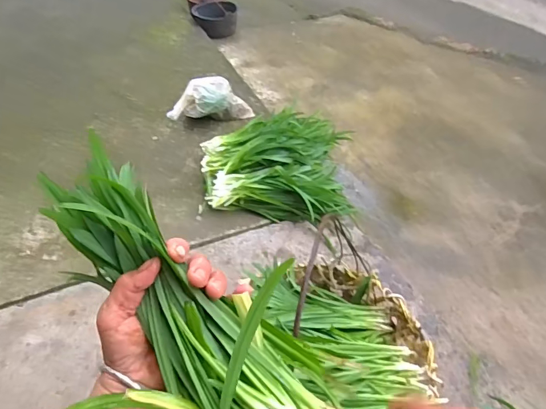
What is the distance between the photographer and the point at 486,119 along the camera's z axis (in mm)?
1585

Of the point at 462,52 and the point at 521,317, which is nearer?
the point at 521,317

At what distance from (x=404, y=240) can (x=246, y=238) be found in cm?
45.2

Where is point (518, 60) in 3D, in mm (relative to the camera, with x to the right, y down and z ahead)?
(1158, -679, 1950)

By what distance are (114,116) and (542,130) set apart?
158.3cm

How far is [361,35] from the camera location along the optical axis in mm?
2316

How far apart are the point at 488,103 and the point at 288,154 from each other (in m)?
0.996

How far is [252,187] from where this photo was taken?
1.138 m

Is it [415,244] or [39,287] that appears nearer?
[39,287]

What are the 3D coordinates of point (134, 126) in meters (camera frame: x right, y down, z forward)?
(-0.527, -0.296, 1.572)

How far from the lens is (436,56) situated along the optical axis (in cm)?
207.5

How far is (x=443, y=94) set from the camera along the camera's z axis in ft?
5.856

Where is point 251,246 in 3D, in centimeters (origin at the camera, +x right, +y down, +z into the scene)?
(-5.7, 11.1, 107.7)

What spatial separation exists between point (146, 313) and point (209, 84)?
1265 millimetres

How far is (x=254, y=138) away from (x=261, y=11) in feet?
6.015

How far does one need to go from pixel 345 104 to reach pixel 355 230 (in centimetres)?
83.4

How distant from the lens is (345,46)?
221.6 cm

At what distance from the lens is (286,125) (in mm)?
1257

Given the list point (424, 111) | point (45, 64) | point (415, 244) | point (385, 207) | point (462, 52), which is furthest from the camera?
point (45, 64)

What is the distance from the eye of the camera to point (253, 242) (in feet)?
3.569

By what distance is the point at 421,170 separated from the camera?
139.8 cm

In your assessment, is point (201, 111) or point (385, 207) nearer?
point (385, 207)

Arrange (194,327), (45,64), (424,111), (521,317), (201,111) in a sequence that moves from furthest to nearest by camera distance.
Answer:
(45,64) > (424,111) > (201,111) > (521,317) > (194,327)
